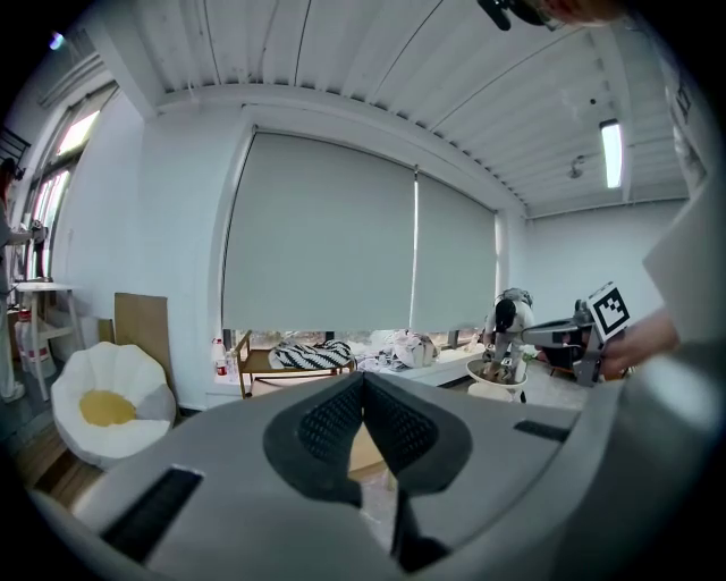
The Euclidean distance from the surface at (405, 199) to the surface at (448, 296) measures 1.23 m.
The Euclidean distance from the surface at (339, 336) to the surface at (277, 377) measures 0.70 m.
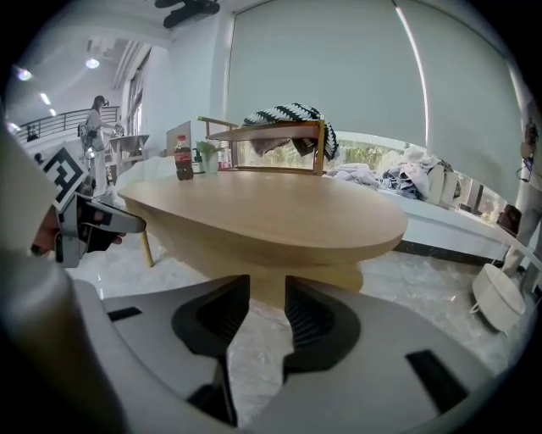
The Euclidean distance from the surface at (245, 183) to the surface at (223, 237) measures 0.22 m.
The Euclidean distance from the surface at (198, 280) to the surface at (265, 265) measures 0.61 m.
